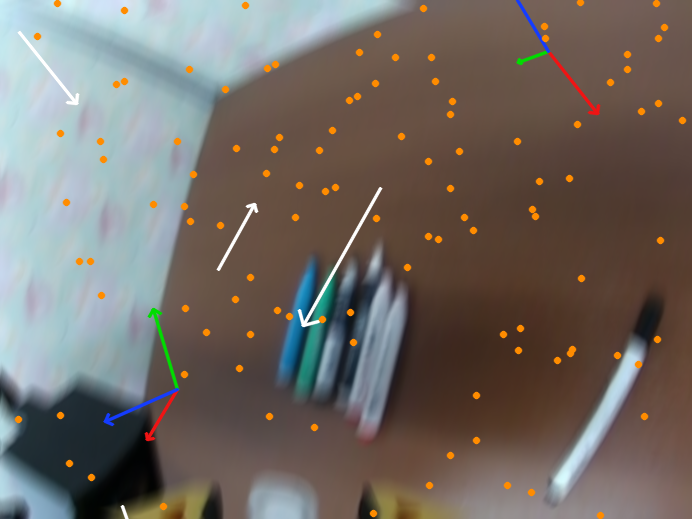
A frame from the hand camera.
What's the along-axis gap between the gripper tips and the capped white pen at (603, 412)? 0.090 m forward.
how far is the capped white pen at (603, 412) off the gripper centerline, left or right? Maybe 0.190 m right.
